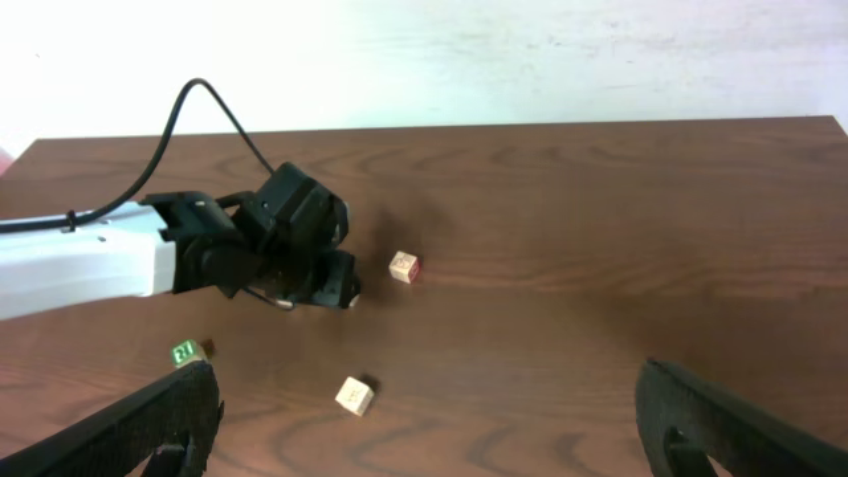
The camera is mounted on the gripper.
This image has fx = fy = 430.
Operator: Which way should the end effector shift to line up with the block @ <354, 396>, left or right? Answer in JSON.
Robot: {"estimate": "left"}
